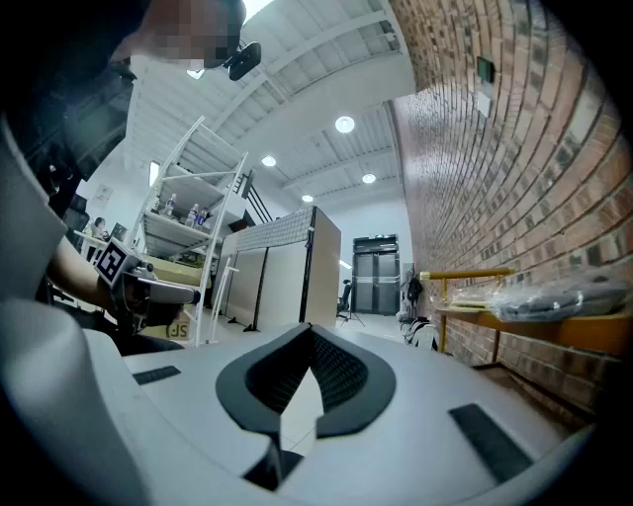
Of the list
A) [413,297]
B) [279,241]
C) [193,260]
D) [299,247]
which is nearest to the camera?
[299,247]

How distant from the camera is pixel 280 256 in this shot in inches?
80.74

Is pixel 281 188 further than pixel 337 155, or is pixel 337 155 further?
pixel 281 188

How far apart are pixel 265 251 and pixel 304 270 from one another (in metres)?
0.906

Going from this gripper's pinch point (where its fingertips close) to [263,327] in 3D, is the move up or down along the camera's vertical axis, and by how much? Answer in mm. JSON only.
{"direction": "down", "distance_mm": 1018}

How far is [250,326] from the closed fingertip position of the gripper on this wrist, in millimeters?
2295

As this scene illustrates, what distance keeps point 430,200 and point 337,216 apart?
19.529ft

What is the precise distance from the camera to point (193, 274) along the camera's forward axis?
920 mm

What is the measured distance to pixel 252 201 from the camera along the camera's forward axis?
5.008 m

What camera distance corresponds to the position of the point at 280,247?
83.01 inches

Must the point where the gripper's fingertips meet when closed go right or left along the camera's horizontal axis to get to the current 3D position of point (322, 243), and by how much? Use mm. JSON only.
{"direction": "right", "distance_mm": 156}

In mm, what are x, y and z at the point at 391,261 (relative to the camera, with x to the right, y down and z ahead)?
(3274, 480, 5701)

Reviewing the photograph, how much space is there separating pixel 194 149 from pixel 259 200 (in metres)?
3.990

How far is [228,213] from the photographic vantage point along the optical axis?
368.1cm

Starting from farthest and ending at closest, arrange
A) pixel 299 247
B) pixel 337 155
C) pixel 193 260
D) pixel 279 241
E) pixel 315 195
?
pixel 315 195 → pixel 337 155 → pixel 193 260 → pixel 279 241 → pixel 299 247

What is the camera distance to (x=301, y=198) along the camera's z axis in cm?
828.1

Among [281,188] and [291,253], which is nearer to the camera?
[291,253]

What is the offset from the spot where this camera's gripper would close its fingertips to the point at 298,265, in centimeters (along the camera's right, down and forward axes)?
(-15.8, 13.5, 167.4)

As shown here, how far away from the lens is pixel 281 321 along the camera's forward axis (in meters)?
1.686

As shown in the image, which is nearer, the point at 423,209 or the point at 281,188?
the point at 423,209

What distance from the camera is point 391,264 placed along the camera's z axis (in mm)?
5660

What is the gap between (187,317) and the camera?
0.812 m

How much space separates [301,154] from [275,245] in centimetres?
509.8

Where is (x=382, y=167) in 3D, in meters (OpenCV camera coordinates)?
(3.090, -3.616, 5.686)

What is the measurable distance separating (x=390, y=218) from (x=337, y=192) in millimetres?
3341

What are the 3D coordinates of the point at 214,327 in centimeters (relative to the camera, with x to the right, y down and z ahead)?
(-80.1, 64.0, 101.1)

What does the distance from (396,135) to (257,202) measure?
5399mm
